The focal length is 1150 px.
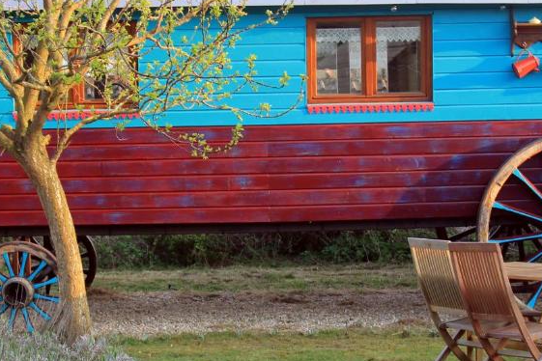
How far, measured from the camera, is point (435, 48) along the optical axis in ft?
33.3

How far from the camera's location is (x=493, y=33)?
400 inches

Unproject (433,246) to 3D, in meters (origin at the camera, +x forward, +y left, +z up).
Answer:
(6.86, -0.97, -0.40)

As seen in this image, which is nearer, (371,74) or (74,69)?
(74,69)

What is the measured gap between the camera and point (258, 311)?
11.2 metres

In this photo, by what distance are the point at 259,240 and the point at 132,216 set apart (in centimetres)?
570

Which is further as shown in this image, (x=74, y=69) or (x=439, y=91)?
(x=439, y=91)

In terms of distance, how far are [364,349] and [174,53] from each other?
2678 mm

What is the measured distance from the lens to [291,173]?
10.1 meters

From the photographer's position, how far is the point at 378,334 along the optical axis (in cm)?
959

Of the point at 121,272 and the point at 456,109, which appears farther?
the point at 121,272

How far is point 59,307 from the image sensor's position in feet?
28.5

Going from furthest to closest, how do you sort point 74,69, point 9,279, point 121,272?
point 121,272 > point 9,279 > point 74,69

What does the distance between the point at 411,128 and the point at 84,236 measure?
3.67m

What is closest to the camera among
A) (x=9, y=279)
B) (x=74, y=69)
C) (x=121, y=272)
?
(x=74, y=69)

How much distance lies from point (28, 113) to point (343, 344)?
3071 millimetres

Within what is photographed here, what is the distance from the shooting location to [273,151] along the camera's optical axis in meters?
10.1

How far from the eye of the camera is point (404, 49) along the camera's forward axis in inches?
405

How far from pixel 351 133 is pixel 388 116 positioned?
370 mm

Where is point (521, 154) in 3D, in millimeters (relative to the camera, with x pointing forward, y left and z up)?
(9984, -2188, 224)

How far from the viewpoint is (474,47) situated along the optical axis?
33.4 ft

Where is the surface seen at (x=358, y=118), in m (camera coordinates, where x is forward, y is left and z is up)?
(10.15, -0.78, 0.55)

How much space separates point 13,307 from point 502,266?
5112 millimetres
